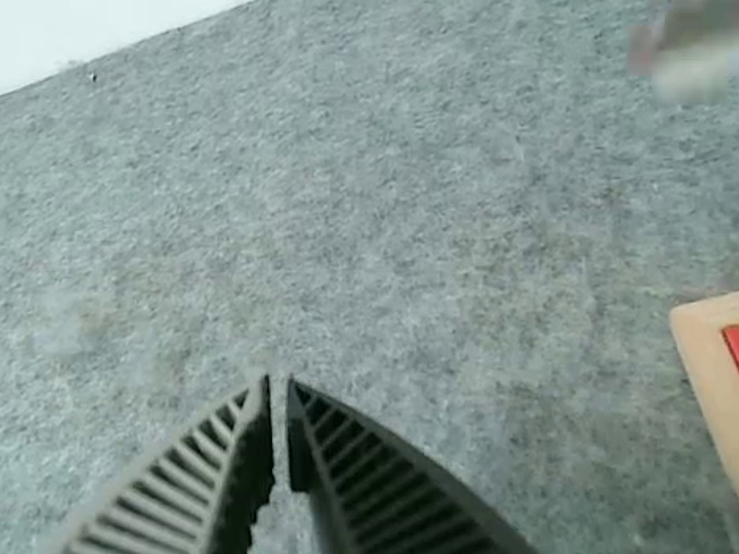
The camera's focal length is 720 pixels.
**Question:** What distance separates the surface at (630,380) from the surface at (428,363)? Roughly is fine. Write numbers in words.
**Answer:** fifty-six millimetres

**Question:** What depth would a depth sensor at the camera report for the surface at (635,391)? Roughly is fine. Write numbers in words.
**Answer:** one hundred ninety-eight millimetres

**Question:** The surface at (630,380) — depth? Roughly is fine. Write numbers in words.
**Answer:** two hundred millimetres

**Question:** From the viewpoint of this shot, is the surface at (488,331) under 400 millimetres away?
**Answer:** yes

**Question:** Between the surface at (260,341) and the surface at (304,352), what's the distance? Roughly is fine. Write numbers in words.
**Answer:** seventeen millimetres

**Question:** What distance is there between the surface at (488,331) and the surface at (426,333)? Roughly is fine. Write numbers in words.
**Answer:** nineteen millimetres

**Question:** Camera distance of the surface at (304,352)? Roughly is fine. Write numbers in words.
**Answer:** two hundred thirty-one millimetres

